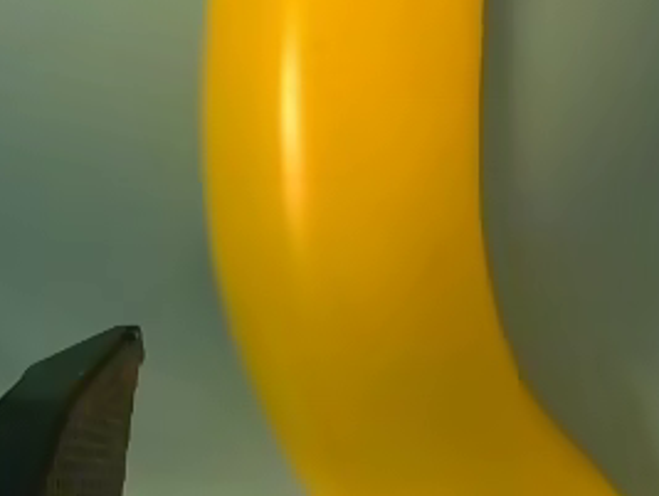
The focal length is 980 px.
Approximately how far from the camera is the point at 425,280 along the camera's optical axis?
13.4 cm

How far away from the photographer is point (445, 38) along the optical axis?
0.13 metres

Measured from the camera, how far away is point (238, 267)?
134mm

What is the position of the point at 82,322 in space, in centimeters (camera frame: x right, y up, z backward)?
(-3.7, -1.1, -14.7)

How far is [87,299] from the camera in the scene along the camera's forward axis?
0.479 feet

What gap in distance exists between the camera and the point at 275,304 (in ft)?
0.43

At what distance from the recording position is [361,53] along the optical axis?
0.12 m

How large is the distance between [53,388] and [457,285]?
58mm

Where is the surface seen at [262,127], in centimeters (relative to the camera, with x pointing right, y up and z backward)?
(-0.8, 1.5, -12.6)

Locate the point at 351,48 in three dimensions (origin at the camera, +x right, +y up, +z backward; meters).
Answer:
(0.003, 0.025, -0.123)

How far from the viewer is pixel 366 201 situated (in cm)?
12.8

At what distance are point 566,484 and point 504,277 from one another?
34 millimetres

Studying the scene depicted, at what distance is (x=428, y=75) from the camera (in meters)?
0.13

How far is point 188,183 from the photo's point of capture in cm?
14.4
